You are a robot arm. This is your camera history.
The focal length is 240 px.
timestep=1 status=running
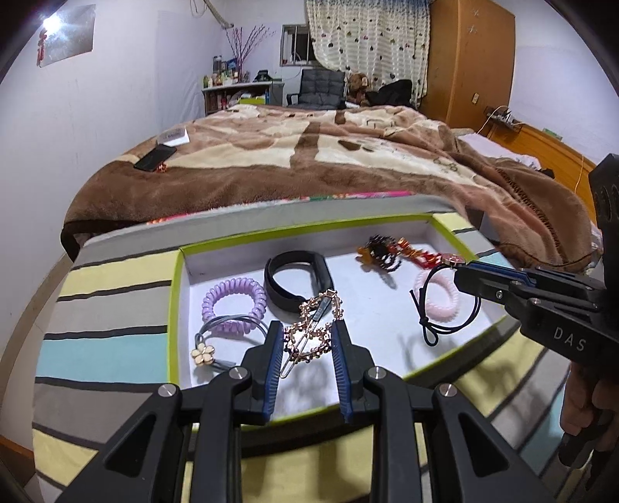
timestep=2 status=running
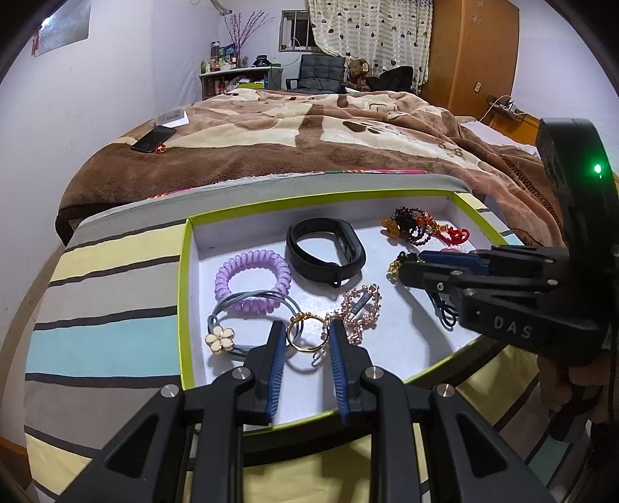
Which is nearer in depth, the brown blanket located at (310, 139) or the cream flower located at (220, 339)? the cream flower
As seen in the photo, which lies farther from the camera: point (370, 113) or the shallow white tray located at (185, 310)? point (370, 113)
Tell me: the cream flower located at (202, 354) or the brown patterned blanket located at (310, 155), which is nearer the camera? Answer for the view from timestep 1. the cream flower
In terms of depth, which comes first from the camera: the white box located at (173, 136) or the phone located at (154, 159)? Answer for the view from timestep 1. the phone
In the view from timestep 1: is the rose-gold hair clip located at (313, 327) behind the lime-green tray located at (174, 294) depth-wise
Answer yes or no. no
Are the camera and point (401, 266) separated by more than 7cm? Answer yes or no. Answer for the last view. yes
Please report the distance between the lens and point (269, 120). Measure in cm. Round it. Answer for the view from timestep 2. ~64cm
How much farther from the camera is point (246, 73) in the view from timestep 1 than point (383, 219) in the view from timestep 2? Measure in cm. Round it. 166cm
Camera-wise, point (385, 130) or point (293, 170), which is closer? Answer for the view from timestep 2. point (293, 170)
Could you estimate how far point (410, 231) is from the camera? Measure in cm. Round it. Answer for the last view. ~20cm
